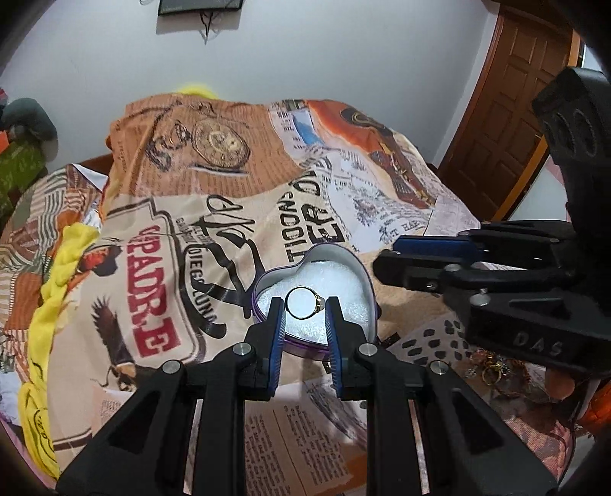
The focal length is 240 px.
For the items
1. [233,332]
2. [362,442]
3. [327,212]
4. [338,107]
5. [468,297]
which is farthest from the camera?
[338,107]

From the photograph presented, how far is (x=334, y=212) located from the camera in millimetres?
292

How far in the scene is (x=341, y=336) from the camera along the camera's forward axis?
8.8 cm

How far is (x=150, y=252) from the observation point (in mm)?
188

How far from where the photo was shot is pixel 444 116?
61.47 inches

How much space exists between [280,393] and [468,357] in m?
0.156

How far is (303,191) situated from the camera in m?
0.289

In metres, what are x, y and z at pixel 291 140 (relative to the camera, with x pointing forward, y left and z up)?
(0.535, 0.037, 0.258)

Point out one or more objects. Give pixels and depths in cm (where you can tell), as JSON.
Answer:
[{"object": "heart-shaped tin", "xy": [336, 282], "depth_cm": 19.8}, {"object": "printed bedspread", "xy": [160, 229], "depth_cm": 30.4}, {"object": "wooden door", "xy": [512, 111]}]

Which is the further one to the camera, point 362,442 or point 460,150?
point 460,150

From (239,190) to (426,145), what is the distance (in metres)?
2.013

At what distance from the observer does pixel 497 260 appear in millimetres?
107

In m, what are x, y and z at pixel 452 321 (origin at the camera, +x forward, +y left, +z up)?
(0.168, -0.127, -0.065)

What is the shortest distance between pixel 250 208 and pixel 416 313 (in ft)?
0.818

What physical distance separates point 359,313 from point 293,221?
12.8 cm

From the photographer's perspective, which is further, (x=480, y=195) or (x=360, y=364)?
(x=480, y=195)

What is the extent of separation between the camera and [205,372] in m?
0.068

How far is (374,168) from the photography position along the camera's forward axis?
414mm
